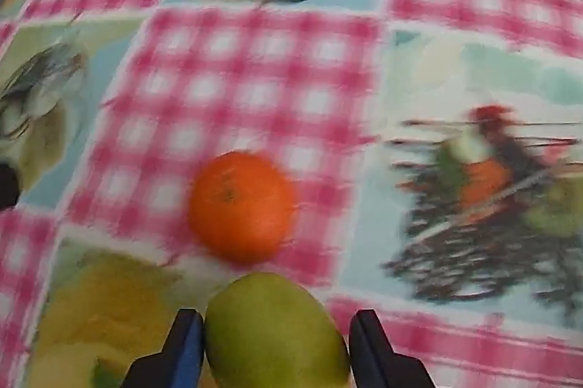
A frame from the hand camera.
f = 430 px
In screen terms, is the oval green fruit near [278, 356] up or down from the mandarin?
Answer: down
Is the width of the mandarin under 80 mm? True or false?
Answer: true
